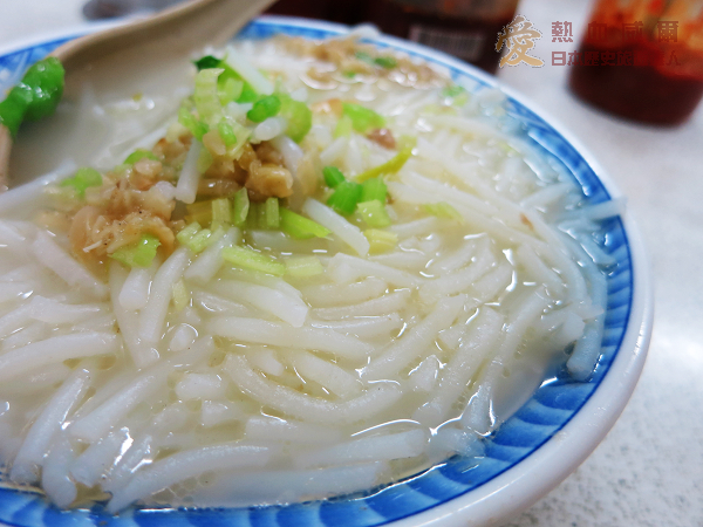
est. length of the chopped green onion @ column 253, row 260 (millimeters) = 15
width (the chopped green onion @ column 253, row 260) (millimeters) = 4
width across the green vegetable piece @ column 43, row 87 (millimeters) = 11
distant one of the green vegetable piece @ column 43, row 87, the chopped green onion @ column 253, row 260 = green vegetable piece
